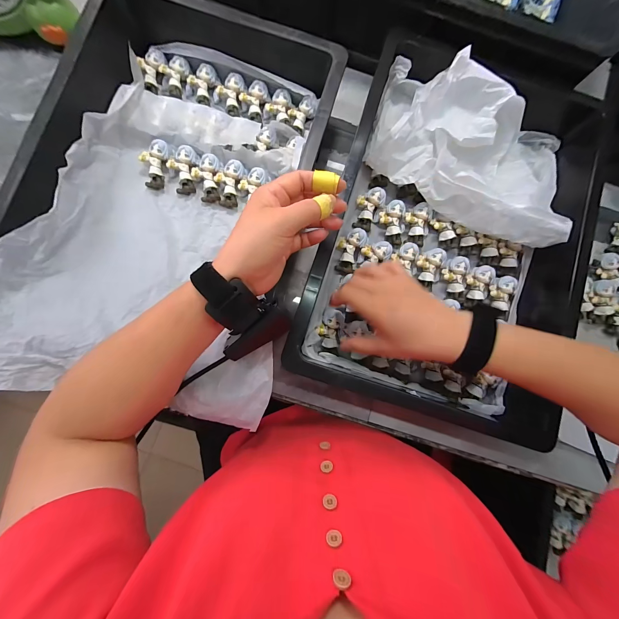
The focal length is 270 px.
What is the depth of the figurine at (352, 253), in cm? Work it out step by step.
Edge pixels: (360, 228), (338, 272)
Physical size ≈ 6.8 cm
Size in pixels = √((360 − 338)² + (272 − 228)²) = 49 px
Distance from the camera = focal length × physical size ÷ size in pixels = 270 × 6.8 ÷ 49 = 37.5 cm
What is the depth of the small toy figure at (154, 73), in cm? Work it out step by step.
Edge pixels: (148, 50), (160, 92)
Physical size ≈ 6.1 cm
Size in pixels = √((160 − 148)² + (92 − 50)²) = 44 px
Distance from the camera = focal length × physical size ÷ size in pixels = 270 × 6.1 ÷ 44 = 37.4 cm
